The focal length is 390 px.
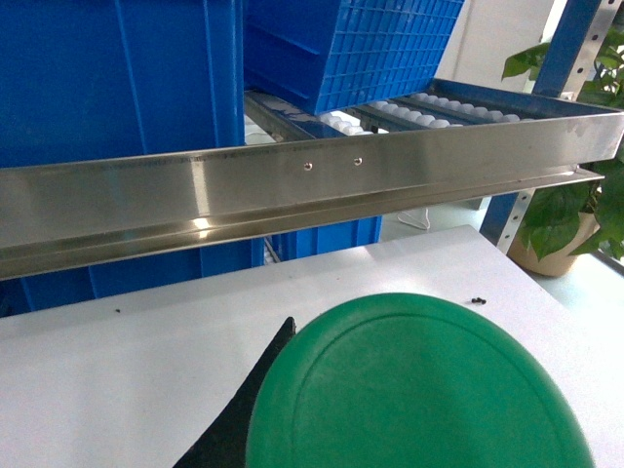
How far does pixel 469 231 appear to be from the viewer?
600 millimetres

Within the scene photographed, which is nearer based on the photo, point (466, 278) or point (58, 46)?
point (58, 46)

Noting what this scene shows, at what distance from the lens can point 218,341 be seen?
15.96 inches

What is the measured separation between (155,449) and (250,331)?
0.139m

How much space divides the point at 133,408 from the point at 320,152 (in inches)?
11.62

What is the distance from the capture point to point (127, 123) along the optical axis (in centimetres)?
34.2

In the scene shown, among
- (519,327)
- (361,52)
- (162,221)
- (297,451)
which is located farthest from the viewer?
(361,52)

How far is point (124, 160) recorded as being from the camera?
1.069 feet

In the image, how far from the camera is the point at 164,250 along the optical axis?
38.5cm

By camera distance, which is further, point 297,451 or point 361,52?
point 361,52

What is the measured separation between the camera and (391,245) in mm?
560

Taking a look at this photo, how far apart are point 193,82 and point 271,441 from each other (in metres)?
0.337

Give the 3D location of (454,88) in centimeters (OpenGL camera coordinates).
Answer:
(29.5, 32.3, -84.8)

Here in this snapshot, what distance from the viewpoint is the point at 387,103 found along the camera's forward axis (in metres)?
0.791

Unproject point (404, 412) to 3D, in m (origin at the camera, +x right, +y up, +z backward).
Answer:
(0.017, -0.035, -0.077)

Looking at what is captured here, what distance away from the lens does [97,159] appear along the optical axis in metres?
0.320

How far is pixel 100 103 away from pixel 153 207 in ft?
0.310

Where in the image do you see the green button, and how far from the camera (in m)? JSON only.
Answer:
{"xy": [419, 391], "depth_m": 0.080}
